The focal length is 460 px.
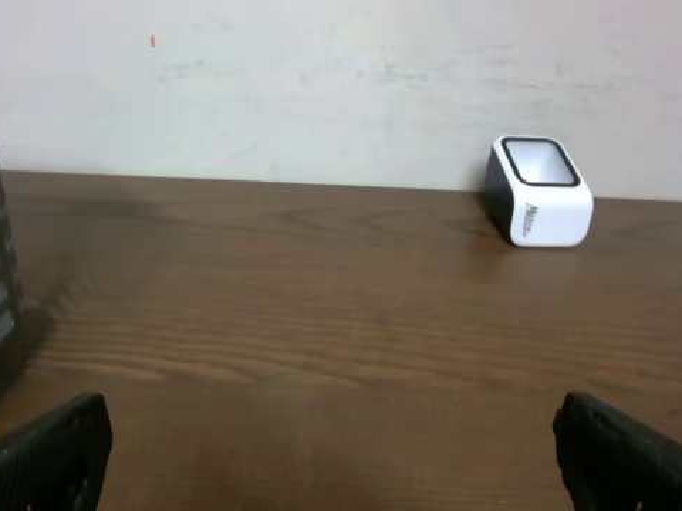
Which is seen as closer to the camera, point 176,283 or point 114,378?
point 114,378

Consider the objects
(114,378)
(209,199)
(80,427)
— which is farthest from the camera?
(209,199)

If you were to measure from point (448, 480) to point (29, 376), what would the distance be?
0.273m

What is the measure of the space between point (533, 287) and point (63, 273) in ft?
1.386

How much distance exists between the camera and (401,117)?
1.856ft

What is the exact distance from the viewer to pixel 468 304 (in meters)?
0.400

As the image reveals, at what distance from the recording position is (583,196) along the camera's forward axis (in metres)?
0.475

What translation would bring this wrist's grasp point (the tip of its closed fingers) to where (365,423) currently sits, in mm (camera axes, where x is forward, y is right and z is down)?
(193, 19, 71)

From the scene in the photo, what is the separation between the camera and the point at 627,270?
0.469m

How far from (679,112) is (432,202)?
12.85 inches

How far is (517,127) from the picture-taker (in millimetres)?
578

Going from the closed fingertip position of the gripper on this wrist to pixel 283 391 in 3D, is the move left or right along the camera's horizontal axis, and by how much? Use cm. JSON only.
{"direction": "left", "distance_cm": 3.5}

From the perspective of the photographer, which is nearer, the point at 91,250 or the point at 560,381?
the point at 560,381

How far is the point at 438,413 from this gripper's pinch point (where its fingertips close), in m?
0.225

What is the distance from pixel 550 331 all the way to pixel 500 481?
15.6 centimetres

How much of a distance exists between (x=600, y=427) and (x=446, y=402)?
0.774 feet

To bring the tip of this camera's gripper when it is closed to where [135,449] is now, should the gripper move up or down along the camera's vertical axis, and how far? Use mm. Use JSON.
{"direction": "down", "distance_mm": 77}

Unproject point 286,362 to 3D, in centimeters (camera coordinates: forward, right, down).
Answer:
(32.7, -3.9, 7.6)

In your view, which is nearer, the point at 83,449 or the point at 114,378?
the point at 83,449

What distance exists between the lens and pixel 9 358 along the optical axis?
309mm

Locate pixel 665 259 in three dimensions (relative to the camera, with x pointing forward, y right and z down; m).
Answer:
(0.495, 0.345, 0.004)

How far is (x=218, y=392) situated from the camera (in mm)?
300

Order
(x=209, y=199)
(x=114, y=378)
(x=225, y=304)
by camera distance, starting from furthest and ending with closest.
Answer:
(x=209, y=199)
(x=225, y=304)
(x=114, y=378)

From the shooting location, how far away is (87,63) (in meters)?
0.524

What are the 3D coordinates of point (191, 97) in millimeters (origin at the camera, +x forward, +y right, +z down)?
(546, -180, -190)

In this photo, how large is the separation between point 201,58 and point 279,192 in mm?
176

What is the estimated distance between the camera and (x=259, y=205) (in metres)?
0.538
